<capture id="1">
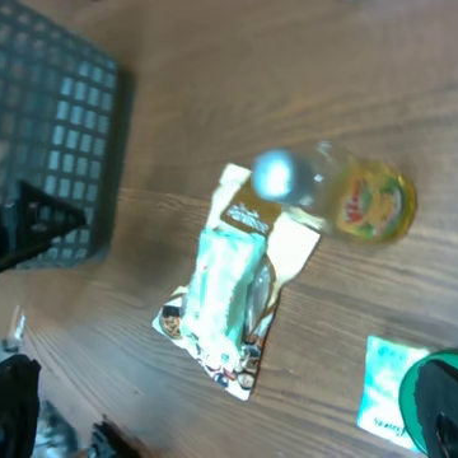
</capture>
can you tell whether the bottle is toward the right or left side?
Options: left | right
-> right
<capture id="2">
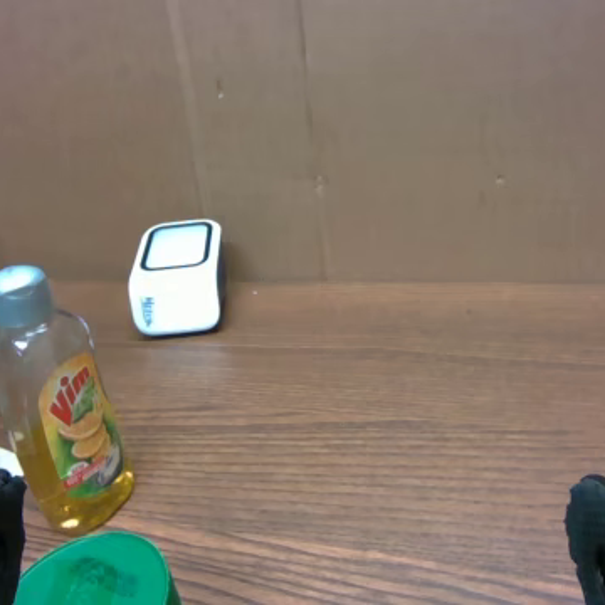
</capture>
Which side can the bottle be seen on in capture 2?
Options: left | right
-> left
